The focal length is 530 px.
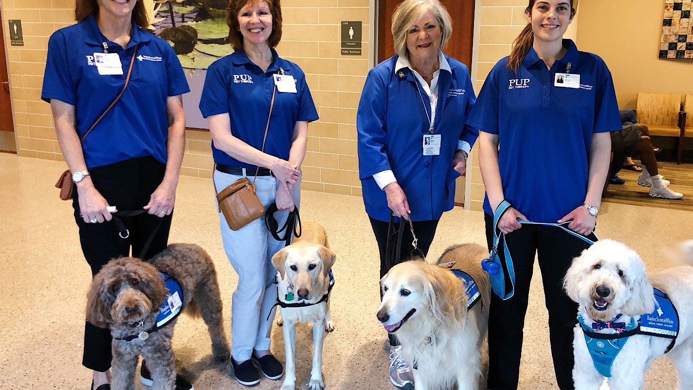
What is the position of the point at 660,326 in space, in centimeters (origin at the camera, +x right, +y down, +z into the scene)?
(101, 42, 168)

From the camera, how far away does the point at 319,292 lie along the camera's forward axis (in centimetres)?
217

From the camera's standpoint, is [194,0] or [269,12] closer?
[269,12]

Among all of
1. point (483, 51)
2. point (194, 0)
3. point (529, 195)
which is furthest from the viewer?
point (194, 0)

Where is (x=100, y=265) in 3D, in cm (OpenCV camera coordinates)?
(-95, 27, 209)

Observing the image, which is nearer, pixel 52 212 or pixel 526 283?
pixel 526 283

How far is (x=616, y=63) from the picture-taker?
811 cm

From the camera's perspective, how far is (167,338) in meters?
2.03

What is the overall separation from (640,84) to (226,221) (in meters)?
7.85

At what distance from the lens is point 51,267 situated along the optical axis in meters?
3.72

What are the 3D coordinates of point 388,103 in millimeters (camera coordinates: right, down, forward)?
(173, -378, 2195)

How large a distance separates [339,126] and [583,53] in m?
3.89

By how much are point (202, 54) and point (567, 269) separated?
17.1 ft

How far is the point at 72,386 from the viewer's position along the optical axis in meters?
2.38

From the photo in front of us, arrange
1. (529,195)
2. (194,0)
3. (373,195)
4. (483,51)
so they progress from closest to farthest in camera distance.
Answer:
(529,195)
(373,195)
(483,51)
(194,0)

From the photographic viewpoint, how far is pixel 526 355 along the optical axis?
258cm

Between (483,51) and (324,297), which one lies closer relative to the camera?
(324,297)

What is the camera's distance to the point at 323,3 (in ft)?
17.8

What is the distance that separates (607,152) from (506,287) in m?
0.62

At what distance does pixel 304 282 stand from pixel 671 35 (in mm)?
7927

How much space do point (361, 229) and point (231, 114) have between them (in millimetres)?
2506

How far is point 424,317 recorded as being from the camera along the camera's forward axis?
6.22 ft

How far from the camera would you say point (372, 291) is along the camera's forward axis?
10.9 ft
